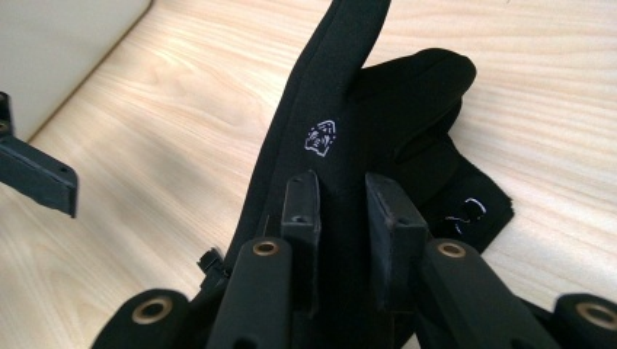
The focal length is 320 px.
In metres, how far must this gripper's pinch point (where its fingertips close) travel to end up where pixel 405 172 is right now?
0.036

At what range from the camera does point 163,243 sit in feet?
0.694

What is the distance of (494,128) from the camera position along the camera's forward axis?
176 mm

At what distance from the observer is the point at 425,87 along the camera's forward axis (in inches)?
4.86

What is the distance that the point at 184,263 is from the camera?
20.0cm

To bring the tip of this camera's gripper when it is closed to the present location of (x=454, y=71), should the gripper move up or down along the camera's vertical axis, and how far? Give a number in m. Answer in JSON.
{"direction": "up", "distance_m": 0.052}

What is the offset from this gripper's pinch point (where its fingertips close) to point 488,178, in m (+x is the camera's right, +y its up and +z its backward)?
(0.080, 0.005, -0.043)

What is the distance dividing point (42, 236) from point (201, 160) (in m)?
0.147

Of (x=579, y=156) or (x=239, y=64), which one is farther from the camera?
(x=239, y=64)

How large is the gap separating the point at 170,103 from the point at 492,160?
24.7cm

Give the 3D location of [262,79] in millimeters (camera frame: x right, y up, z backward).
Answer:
(-36, 76, -251)

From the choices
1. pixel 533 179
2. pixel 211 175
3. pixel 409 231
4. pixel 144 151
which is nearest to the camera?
pixel 409 231

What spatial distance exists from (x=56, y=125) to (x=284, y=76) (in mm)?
247

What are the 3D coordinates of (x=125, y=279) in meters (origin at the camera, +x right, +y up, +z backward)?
(-0.121, -0.070, -0.208)

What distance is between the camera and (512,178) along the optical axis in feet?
0.529

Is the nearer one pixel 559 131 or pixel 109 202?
pixel 559 131

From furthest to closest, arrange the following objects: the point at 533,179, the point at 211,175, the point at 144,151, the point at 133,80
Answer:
the point at 133,80 → the point at 144,151 → the point at 211,175 → the point at 533,179

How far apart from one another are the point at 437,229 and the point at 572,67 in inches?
4.94

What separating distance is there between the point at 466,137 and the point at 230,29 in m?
0.229

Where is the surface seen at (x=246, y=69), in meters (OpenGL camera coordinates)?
(-0.051, 0.088, -0.262)

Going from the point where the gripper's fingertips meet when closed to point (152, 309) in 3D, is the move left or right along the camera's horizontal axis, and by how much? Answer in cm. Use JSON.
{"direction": "left", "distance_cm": 3.7}

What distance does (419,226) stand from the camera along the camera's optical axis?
70mm

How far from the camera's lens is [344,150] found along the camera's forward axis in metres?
0.092

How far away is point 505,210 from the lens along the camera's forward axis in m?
0.148

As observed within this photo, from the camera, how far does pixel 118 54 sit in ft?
1.107

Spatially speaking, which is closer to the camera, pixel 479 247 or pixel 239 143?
pixel 479 247

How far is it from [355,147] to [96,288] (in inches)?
8.42
